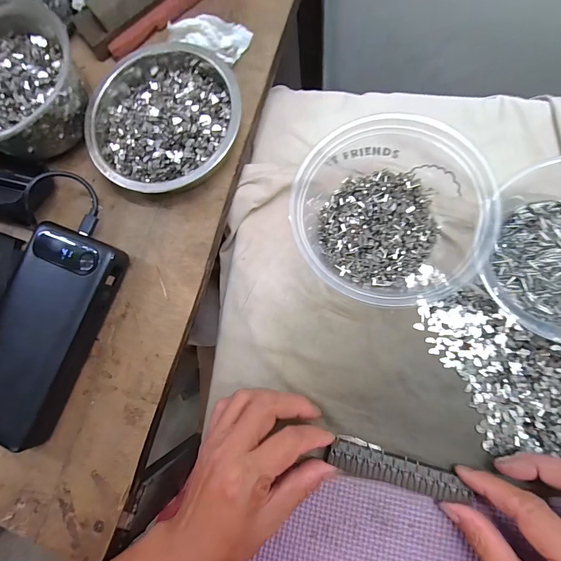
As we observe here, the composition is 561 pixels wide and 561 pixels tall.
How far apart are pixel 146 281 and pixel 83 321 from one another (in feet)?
0.167

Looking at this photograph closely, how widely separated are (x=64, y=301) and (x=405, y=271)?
0.254 meters

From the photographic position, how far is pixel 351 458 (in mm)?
237

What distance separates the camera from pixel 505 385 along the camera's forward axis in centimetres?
23.9

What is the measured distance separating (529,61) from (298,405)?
93.9cm

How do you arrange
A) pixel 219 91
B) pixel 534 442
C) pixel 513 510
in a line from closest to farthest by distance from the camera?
pixel 513 510, pixel 534 442, pixel 219 91

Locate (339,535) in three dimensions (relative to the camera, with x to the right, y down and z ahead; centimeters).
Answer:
(4.2, 18.2, 24.1)

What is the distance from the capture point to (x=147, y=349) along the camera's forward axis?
0.829ft

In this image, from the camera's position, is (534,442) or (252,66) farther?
(252,66)

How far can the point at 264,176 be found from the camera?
0.936 feet

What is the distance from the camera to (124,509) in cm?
24.1

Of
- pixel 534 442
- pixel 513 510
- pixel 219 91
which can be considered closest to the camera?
pixel 513 510

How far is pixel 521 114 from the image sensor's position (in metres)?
0.286

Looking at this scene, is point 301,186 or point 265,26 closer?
point 301,186

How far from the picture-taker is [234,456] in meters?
0.207

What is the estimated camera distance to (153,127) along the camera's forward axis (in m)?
0.250

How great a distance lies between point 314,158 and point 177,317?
0.153 meters

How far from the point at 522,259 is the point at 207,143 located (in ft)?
0.814

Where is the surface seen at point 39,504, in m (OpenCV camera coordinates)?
(-0.174, 0.161, 0.242)

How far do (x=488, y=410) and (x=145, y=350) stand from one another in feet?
0.826

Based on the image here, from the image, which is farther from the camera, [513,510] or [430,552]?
[430,552]

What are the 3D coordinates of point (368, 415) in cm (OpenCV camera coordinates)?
(6.6, 10.0, 25.0)

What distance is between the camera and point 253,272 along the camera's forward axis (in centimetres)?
28.6
